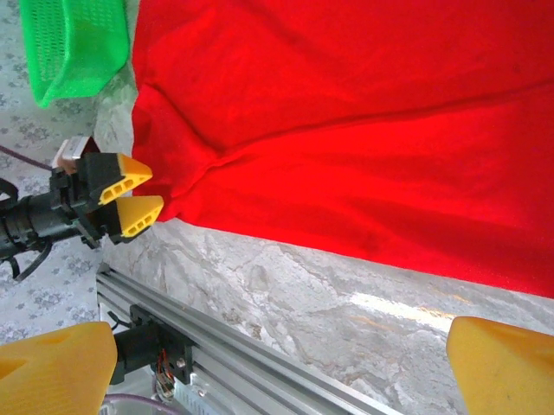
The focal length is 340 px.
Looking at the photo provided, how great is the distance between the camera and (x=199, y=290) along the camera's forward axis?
453mm

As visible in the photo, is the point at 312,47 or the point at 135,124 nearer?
the point at 312,47

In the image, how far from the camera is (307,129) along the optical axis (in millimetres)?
290

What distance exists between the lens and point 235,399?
41.7 cm

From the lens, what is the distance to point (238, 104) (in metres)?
0.355

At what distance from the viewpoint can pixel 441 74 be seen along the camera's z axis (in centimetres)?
21.3

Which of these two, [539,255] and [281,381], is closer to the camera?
[539,255]

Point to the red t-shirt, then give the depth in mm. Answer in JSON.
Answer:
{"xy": [363, 112], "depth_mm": 252}

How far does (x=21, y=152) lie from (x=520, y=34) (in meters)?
0.791

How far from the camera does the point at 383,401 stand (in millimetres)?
269

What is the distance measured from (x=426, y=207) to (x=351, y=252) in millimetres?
70

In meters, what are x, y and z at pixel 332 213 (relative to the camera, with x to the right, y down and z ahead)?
(0.045, 0.005, 0.280)

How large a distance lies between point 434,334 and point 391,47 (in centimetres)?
20.3

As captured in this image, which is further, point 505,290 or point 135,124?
point 135,124

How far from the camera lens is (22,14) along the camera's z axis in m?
0.618

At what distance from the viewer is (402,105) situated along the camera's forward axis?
23.1 cm

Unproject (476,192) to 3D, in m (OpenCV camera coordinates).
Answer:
(0.121, -0.010, 0.205)

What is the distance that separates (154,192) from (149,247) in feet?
0.400
